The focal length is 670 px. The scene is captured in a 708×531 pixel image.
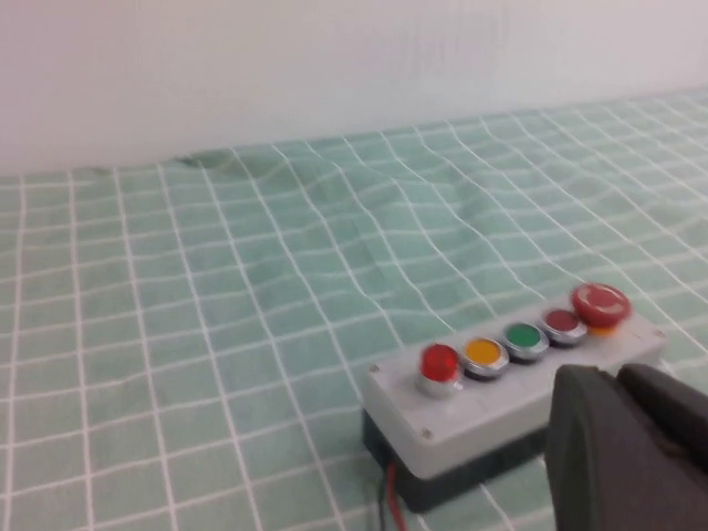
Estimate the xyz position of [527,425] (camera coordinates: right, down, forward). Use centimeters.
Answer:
(11.3, 9.4, 42.1)

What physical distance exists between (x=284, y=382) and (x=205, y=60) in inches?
15.88

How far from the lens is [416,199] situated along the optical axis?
2.377 feet

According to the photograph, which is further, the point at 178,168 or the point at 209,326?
the point at 178,168

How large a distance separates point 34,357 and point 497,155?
557 millimetres

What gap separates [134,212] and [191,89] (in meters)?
0.158

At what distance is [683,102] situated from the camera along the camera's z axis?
95.0 cm

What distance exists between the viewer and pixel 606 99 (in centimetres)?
95.5

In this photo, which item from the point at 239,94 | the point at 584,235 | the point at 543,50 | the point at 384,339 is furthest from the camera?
the point at 543,50

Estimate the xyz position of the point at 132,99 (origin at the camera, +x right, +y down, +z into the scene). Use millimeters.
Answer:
(-233, -191, 735)

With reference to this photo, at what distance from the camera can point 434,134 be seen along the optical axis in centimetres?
86.0

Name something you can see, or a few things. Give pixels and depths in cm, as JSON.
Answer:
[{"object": "box", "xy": [487, 403], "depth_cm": 40.6}]

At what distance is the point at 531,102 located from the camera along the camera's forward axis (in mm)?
918

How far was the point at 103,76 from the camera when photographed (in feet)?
2.332

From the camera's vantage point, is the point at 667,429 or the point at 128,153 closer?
the point at 667,429

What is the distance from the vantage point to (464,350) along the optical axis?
0.424m

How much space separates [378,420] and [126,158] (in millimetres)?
497

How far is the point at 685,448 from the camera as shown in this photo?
8.6cm
